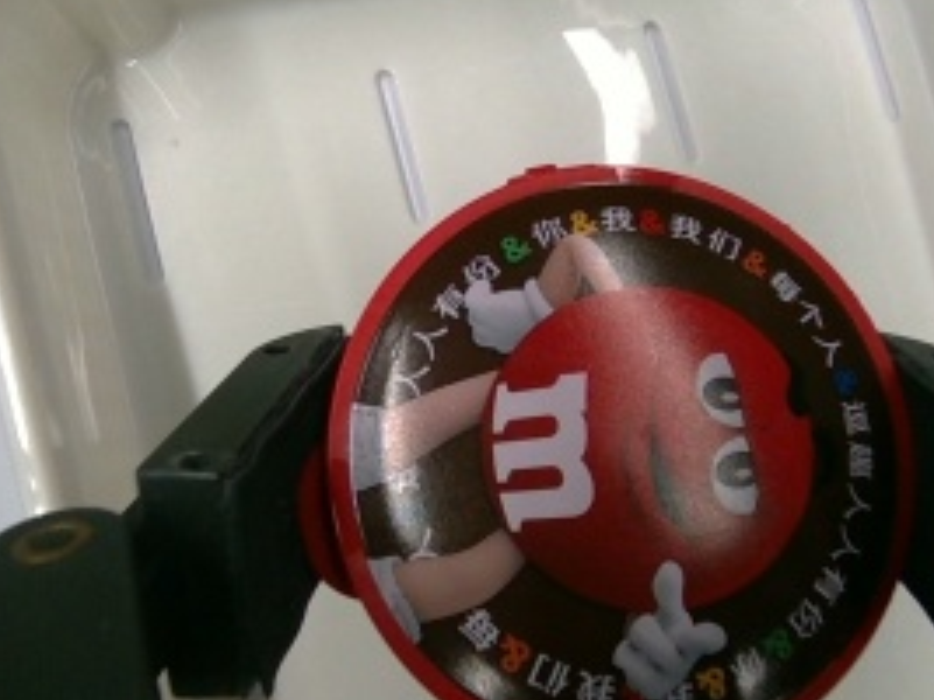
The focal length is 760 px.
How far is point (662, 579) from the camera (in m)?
0.076
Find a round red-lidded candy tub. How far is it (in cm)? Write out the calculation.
Location: (606, 446)
Edge pixels: (330, 451), (911, 451)
Size in pixels = 911 - 330 = 581 px
Actual size ~ 6.0 cm
Distance from the camera = focal length * actual size / size in pixels = 760 * 6.0 / 581 = 7.8 cm
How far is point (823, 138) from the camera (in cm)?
18.5
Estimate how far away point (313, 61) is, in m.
0.167
